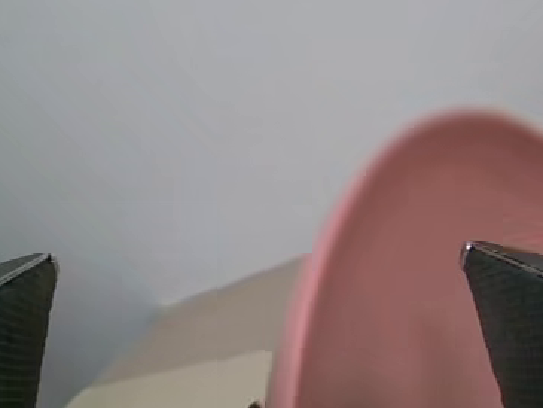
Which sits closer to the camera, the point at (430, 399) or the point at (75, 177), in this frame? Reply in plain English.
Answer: The point at (430, 399) is nearer.
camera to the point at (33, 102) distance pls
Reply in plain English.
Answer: Around 801 millimeters.
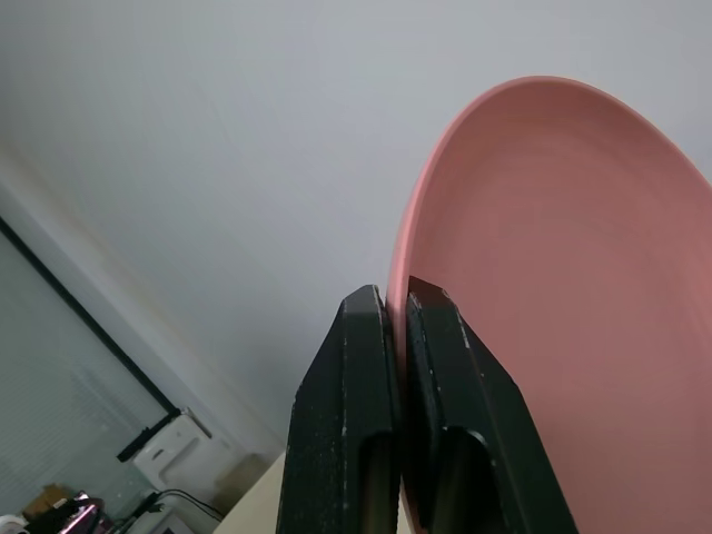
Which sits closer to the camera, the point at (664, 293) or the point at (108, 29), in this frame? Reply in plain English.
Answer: The point at (664, 293) is nearer.
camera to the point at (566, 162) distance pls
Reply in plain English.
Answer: Around 166 millimeters.
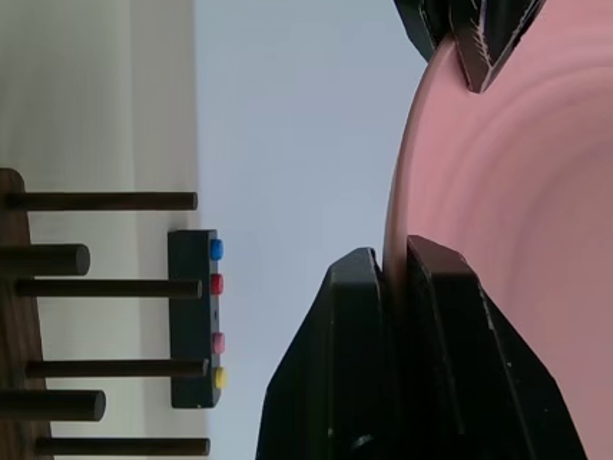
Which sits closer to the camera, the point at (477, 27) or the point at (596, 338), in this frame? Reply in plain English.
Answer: The point at (477, 27) is nearer.
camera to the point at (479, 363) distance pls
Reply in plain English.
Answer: Around 65 millimeters.
